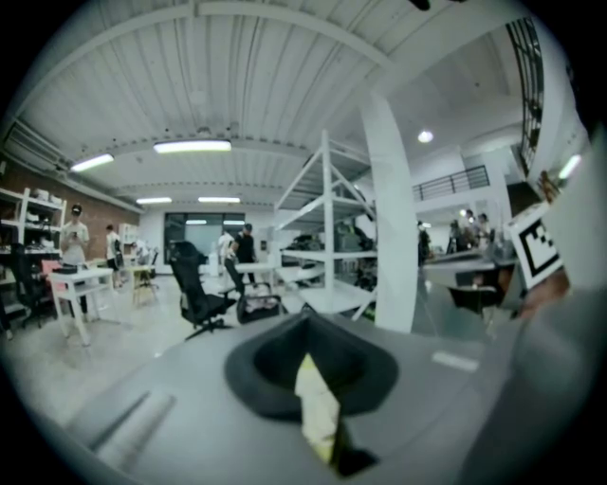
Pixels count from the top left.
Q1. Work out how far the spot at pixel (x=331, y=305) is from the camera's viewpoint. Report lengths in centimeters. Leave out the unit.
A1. 91.6

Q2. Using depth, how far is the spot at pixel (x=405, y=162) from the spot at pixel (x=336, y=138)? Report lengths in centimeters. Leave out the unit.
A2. 158.5

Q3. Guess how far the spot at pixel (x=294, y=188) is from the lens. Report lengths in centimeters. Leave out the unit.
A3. 175.8

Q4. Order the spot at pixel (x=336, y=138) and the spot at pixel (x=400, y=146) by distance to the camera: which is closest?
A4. spot at pixel (x=400, y=146)

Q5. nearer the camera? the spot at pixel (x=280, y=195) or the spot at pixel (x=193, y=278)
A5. spot at pixel (x=193, y=278)

